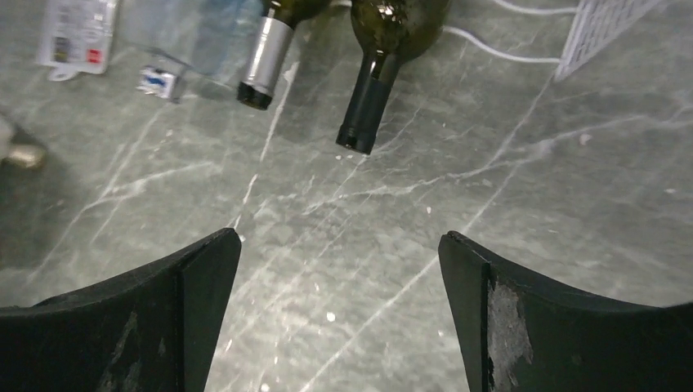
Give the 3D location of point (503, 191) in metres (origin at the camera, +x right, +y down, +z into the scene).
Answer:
(0.129, -0.002, 0.302)

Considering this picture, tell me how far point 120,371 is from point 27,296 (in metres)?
0.43

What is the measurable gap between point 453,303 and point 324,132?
22.7 cm

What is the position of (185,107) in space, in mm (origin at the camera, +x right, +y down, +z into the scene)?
(-166, -86, 348)

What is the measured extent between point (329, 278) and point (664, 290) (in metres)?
0.28

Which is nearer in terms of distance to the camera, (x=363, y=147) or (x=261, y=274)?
(x=363, y=147)

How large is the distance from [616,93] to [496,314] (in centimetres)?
29.2

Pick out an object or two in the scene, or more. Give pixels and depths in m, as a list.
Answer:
- white card [78,33]: 0.362 m

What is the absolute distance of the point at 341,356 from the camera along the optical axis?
0.32m

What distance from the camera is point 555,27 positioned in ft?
0.97

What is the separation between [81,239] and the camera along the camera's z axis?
364 mm

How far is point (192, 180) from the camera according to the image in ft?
1.13

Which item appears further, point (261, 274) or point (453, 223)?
point (261, 274)

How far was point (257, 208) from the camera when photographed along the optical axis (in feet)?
1.10

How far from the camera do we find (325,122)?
0.33 meters

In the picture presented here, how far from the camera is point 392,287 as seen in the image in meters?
0.32

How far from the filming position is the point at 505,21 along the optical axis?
30.2 cm

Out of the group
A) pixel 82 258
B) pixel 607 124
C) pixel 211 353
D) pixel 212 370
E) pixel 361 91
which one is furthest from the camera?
pixel 82 258
